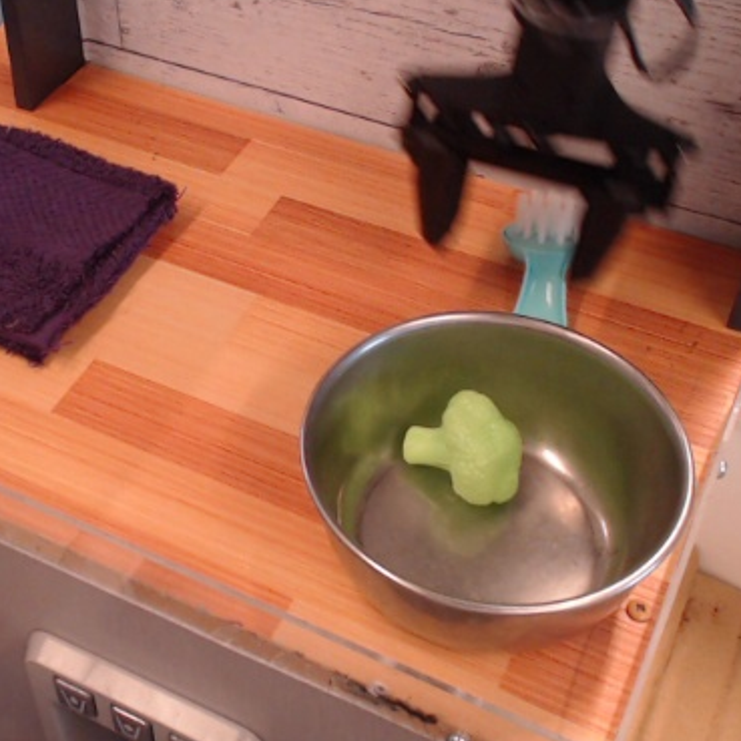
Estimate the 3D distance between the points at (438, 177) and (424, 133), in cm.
1.8
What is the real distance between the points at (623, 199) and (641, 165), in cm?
1.4
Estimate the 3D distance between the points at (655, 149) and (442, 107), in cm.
7.7
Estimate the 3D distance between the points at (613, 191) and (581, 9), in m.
0.069
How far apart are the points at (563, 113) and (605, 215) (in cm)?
4.2
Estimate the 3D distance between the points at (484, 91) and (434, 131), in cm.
2.3
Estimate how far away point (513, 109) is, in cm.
42.2
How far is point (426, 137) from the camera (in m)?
0.442
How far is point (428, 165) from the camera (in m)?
0.448
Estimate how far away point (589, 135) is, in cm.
41.9
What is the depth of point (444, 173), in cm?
44.8
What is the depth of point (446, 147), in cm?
44.1
